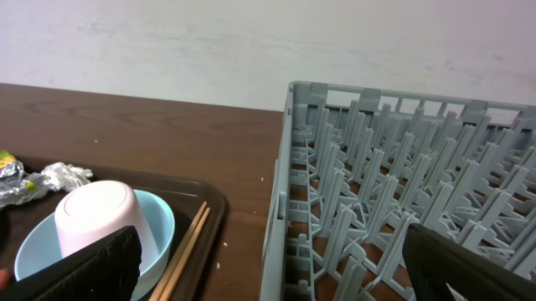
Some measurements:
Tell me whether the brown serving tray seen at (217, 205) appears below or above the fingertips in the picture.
above
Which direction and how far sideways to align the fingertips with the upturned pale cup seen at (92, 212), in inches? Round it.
left: 5
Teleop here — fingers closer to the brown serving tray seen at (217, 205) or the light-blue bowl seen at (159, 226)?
light-blue bowl
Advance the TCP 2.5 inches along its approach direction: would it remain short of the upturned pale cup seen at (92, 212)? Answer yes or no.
yes
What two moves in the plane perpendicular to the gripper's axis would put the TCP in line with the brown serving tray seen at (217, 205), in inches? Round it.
left: 2 / down: 5
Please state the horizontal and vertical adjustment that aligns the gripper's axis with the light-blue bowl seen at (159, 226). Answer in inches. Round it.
left: 4 / down: 4
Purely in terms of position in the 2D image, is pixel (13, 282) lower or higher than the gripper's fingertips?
lower
